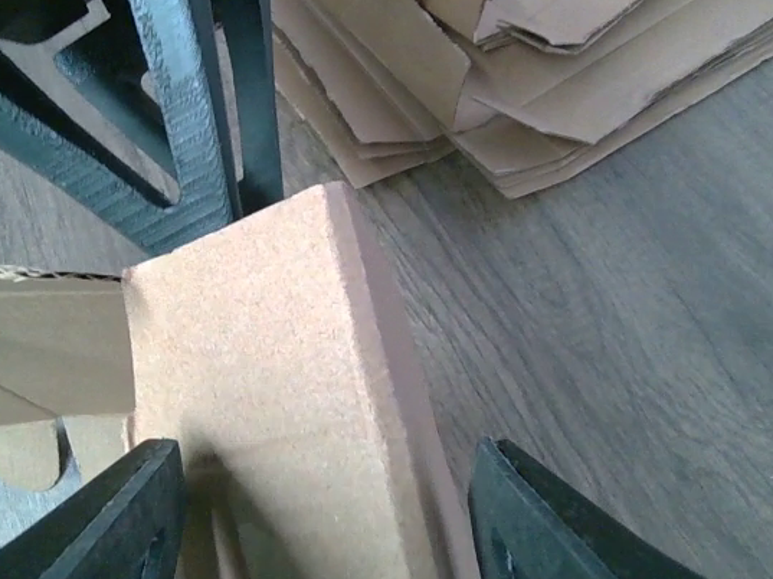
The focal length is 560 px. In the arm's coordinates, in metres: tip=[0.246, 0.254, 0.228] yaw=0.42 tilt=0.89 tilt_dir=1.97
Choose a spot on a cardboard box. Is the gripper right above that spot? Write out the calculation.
Cardboard box: at (274, 363)
Spot straight below the gripper: (327, 472)
Gap right in the picture ≈ -0.009 m
Gap up in the picture ≈ 0.016 m
Picture right, in the arm's axes = (cos(yaw), sin(yaw)) = (cos(0.42), sin(0.42)) = (0.913, 0.408)
Picture up, in the arm's axes = (-sin(yaw), cos(yaw)) = (-0.408, 0.913)
Move = gap right × picture right + gap up × picture up = -0.009 × (0.913, 0.408) + 0.016 × (-0.408, 0.913) = (-0.015, 0.011) m
New position = tip + move = (0.246, 0.254) + (-0.015, 0.011) = (0.231, 0.265) m
Length of the move = √((-0.015)² + 0.011²) = 0.019 m
Lined up (within 0.02 m)? 0.019 < 0.02, so yes
